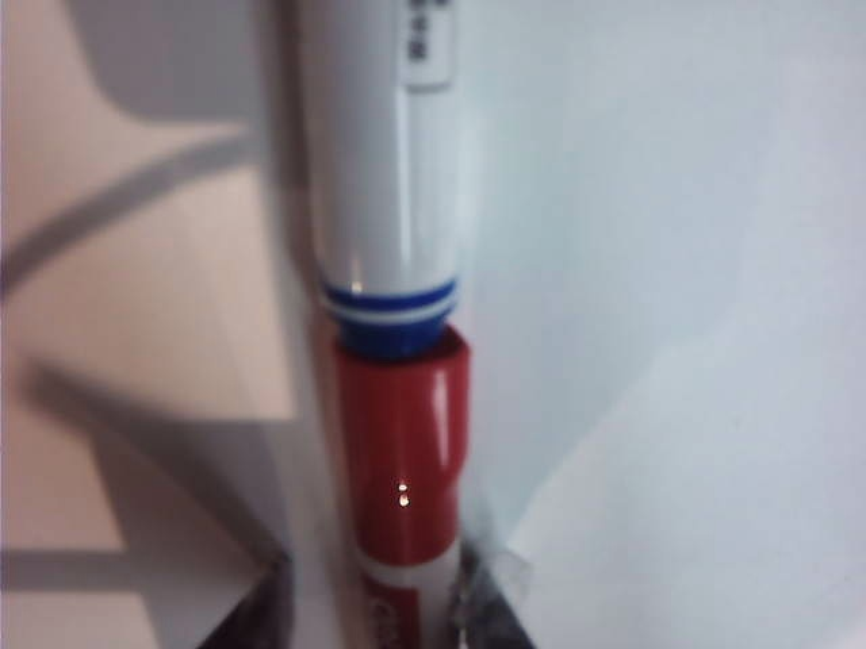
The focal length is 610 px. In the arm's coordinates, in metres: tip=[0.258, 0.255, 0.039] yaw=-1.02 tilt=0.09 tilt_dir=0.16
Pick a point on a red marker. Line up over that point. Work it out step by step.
Red marker: at (402, 461)
Where the gripper would land: (383, 561)
Offset right in the picture ≈ 0.004 m
Offset up in the picture ≈ 0.028 m
Picture right, in the arm's axes = (cos(yaw), sin(yaw)) = (cos(-1.02), sin(-1.02)) = (0.523, -0.852)
Picture up, in the arm's axes = (-sin(yaw), cos(yaw)) = (0.852, 0.523)
Move = offset right × picture right + offset up × picture up = 0.004 × (0.523, -0.852) + 0.028 × (0.852, 0.523) = (0.026, 0.011) m
New position = tip + move = (0.258, 0.255) + (0.026, 0.011) = (0.284, 0.266) m
Distance to move = √(0.026² + 0.011²) = 0.028 m
Lined up before the move (within 0.02 m)? 0.028 ≥ 0.02, so no
